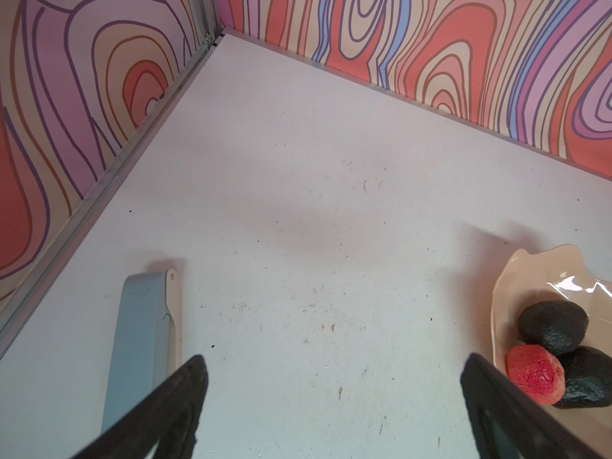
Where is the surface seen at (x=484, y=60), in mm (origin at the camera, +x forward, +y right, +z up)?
(415, 313, 278)

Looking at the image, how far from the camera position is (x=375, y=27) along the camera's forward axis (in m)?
0.432

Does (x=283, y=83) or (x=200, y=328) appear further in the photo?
(x=283, y=83)

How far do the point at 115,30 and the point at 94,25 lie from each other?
0.098 ft

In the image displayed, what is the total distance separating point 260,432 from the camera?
269mm

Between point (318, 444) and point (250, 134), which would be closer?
point (318, 444)

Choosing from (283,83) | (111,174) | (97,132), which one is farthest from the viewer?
(283,83)

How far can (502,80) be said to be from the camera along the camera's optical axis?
0.429m

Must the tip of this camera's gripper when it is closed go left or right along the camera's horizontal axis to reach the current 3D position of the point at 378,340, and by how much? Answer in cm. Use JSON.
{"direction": "right", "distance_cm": 8.2}

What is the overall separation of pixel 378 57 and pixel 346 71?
67 millimetres

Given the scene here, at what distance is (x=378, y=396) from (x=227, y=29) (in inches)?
24.84

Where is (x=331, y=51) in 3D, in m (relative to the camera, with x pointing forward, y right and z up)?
(0.488, 0.052, 0.321)

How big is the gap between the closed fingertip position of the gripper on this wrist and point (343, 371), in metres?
0.230

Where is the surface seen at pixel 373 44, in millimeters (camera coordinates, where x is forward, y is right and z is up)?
(456, 126, 317)

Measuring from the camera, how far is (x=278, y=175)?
0.385m

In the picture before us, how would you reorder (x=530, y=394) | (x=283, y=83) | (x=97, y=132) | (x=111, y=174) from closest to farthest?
(x=530, y=394), (x=97, y=132), (x=111, y=174), (x=283, y=83)

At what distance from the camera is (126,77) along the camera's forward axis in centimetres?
39.3

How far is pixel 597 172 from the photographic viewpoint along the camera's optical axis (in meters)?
0.491

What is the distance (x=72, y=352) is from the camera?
0.281 meters

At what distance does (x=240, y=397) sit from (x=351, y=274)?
0.180 metres

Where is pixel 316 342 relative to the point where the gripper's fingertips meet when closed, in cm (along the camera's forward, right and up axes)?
(21.1, 0.5, -7.5)

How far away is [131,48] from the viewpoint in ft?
1.261

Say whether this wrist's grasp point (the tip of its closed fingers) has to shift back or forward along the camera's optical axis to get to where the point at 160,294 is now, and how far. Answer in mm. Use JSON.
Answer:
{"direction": "forward", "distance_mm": 168}

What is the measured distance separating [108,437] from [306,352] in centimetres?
25.4

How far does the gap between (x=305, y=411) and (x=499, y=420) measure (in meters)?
0.252

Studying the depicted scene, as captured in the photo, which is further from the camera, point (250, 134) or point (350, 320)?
point (250, 134)

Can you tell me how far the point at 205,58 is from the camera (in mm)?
461
